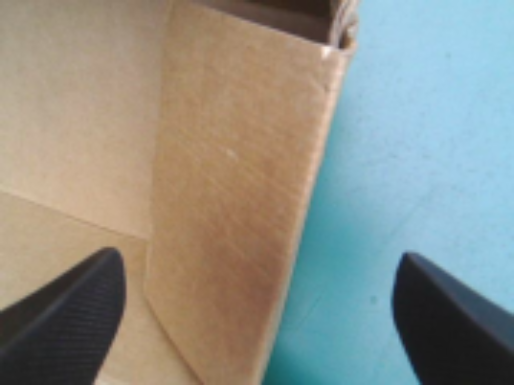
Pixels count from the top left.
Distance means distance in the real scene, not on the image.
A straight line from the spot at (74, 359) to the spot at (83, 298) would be 1.4 centimeters long.
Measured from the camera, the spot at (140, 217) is 29.6 centimeters away.
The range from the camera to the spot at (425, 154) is 26.8 centimeters.
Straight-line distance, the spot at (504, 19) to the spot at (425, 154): 10.2 centimeters.
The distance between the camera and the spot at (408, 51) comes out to 27.3 centimeters.
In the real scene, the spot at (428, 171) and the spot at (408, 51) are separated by 8.3 centimeters, point to point.
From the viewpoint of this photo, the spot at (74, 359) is 9.3 centimeters away.
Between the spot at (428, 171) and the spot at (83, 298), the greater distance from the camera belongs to the spot at (428, 171).
